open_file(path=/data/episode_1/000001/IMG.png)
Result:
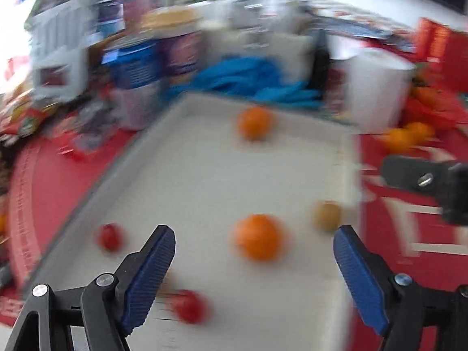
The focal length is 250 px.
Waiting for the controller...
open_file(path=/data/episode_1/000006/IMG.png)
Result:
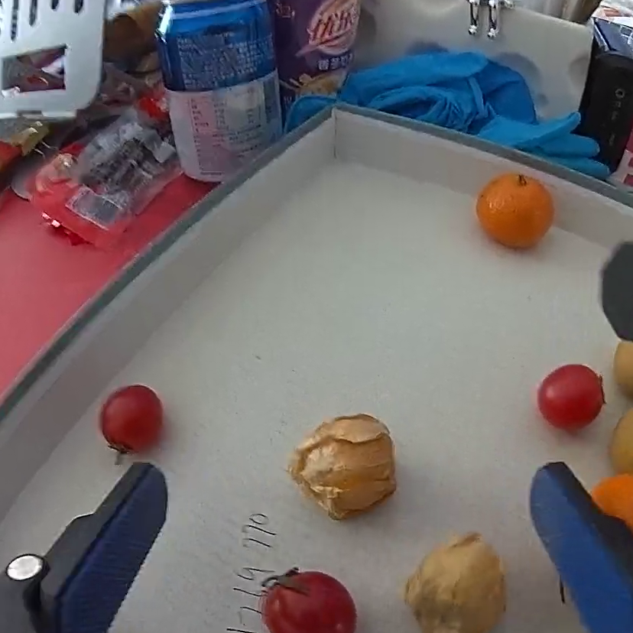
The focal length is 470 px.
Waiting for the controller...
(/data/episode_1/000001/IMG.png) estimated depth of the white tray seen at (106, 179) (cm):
19
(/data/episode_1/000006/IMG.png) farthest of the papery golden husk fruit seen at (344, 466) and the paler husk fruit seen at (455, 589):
papery golden husk fruit
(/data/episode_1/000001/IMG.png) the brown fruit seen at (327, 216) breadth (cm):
2
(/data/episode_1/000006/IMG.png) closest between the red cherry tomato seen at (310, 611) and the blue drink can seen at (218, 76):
red cherry tomato
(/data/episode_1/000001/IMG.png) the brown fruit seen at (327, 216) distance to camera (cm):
18
